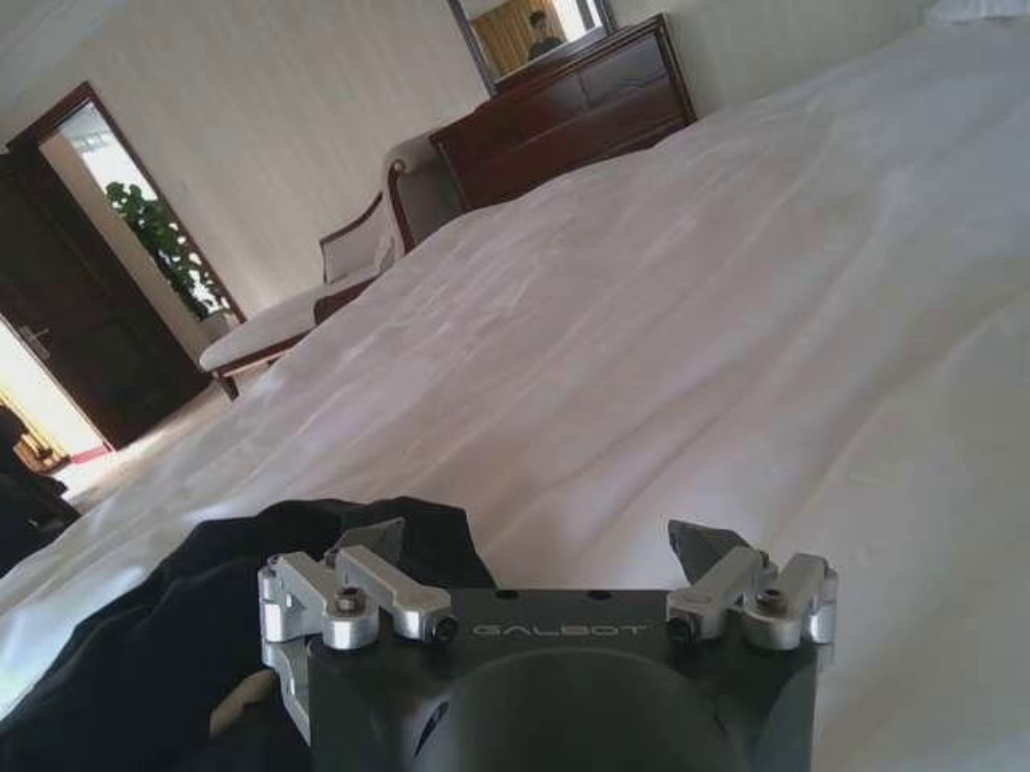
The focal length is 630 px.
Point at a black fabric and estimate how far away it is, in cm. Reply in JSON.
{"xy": [126, 698], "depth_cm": 26.0}
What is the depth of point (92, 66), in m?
3.790
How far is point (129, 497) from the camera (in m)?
0.701
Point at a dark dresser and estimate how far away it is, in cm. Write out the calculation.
Position in the image: (613, 97)
Edge pixels: (453, 176), (678, 67)
Size in the image = √((678 - 453)² + (176 - 67)²) = 250 px
Actual size ≈ 112.0 cm
Depth = focal length × actual size / size in the image = 630 × 112.0 / 250 = 282.2 cm
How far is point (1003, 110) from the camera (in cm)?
54.6
